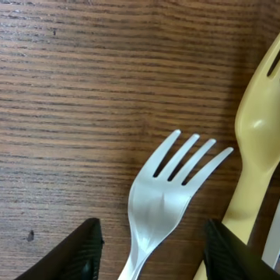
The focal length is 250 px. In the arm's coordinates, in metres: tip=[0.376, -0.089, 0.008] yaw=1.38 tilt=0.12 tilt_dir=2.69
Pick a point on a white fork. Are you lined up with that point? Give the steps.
White fork: pixel (166, 195)
Going straight down, the gripper lands at: (151, 205)
Error right in the picture: about 0.007 m
Error up in the picture: about 0.005 m
Picture right, in the arm's axes = (cos(yaw), sin(yaw)) = (cos(1.38), sin(1.38)) = (0.190, 0.982)
Picture up, in the arm's axes = (-sin(yaw), cos(yaw)) = (-0.982, 0.190)
Move = error right * picture right + error up * picture up = 0.007 * (0.190, 0.982) + 0.005 * (-0.982, 0.190) = (-0.004, 0.008) m
Goal = tip + move = (0.376, -0.089) + (-0.004, 0.008) = (0.372, -0.081) m
Distance to move = sqrt((-0.004)^2 + 0.008^2) = 0.009 m
Lined up (within 0.02 m)? 0.009 < 0.02, so yes
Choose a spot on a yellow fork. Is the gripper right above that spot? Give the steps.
Yellow fork: pixel (271, 125)
Going straight down, the gripper lands at: (151, 205)
Error right in the picture: about 0.047 m
Error up in the picture: about 0.038 m
Picture right, in the arm's axes = (cos(yaw), sin(yaw)) = (cos(1.38), sin(1.38)) = (0.190, 0.982)
Picture up, in the arm's axes = (-sin(yaw), cos(yaw)) = (-0.982, 0.190)
Move = error right * picture right + error up * picture up = 0.047 * (0.190, 0.982) + 0.038 * (-0.982, 0.190) = (-0.028, 0.053) m
Goal = tip + move = (0.376, -0.089) + (-0.028, 0.053) = (0.348, -0.036) m
Distance to move = sqrt((-0.028)^2 + 0.053^2) = 0.060 m
Lined up (within 0.02 m)? 0.060 >= 0.02, so no
